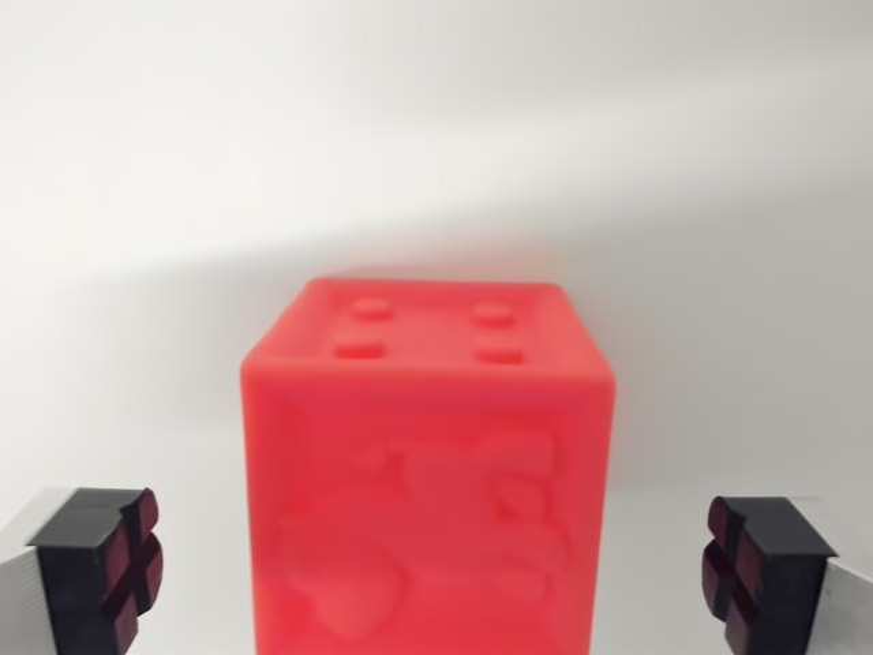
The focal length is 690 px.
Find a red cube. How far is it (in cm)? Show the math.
Pixel: (428, 419)
Edges: (248, 466), (606, 466)
Span in pixels = 606 − 248 = 358 px
Actual span ≈ 5.2 cm
Depth = focal length × actual span ÷ span in pixels = 690 × 5.2 ÷ 358 = 10.0 cm
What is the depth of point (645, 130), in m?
0.136
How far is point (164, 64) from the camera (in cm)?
13.2
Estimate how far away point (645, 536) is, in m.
0.163
